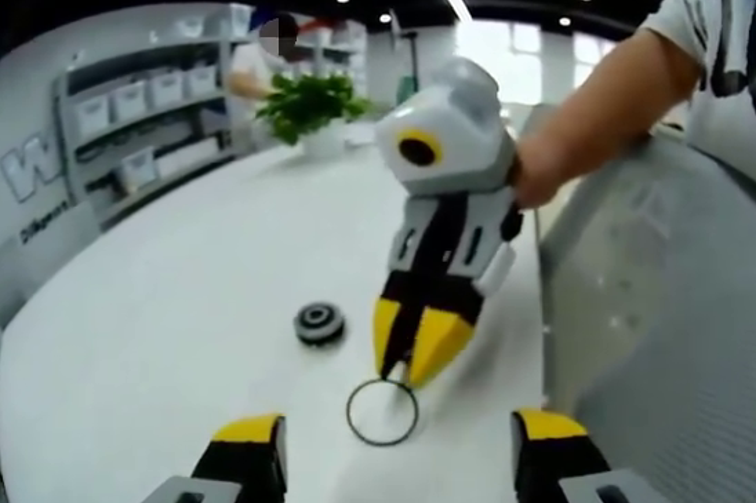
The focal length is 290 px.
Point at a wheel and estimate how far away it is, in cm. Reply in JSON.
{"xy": [319, 324], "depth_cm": 22.7}
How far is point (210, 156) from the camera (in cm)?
204.8
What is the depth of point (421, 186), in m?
0.191
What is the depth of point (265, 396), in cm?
19.2
